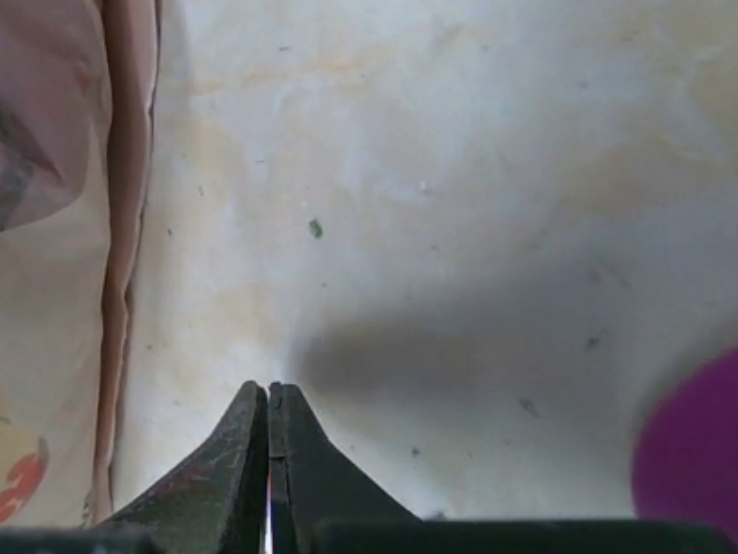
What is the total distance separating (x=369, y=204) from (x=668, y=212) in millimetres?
49

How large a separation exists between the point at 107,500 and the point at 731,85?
0.20m

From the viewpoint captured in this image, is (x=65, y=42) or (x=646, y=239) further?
(x=65, y=42)

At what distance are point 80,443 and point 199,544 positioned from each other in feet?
0.42

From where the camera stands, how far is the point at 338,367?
0.14m

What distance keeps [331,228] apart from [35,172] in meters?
0.06

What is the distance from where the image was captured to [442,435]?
0.13m

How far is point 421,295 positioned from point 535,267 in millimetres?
22

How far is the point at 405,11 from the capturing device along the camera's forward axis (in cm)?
11.3

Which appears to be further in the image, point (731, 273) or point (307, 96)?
point (307, 96)

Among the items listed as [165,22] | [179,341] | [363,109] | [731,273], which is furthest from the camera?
[179,341]

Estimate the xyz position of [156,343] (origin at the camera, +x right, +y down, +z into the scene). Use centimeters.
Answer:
(-5.6, 1.7, 17.9)

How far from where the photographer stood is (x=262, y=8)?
0.421ft

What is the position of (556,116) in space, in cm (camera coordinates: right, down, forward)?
(2.6, -2.3, 10.5)

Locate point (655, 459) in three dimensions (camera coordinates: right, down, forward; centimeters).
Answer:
(4.3, 2.7, 11.0)

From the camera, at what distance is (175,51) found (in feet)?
0.47

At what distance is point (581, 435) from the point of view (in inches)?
4.62

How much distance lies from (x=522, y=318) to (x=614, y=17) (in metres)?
0.05

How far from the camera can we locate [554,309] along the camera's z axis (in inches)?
4.47

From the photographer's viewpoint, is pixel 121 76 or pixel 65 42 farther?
pixel 121 76

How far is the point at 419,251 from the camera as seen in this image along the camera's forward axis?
12.5 cm

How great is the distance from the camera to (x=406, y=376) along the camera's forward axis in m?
0.14

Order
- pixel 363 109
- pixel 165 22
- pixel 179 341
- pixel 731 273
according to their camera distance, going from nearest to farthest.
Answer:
pixel 731 273 → pixel 363 109 → pixel 165 22 → pixel 179 341
